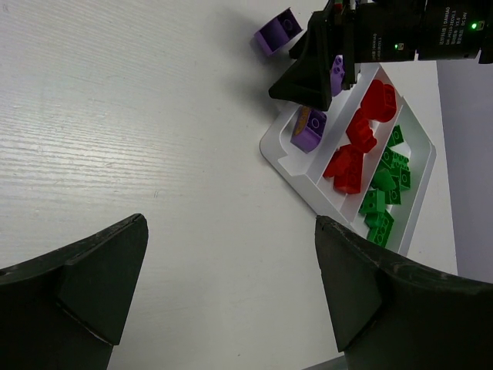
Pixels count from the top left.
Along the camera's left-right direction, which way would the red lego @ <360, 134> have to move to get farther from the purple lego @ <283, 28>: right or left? Right.
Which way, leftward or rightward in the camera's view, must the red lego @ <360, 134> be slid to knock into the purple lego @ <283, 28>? Leftward.
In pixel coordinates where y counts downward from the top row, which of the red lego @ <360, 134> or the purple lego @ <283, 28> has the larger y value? The red lego.
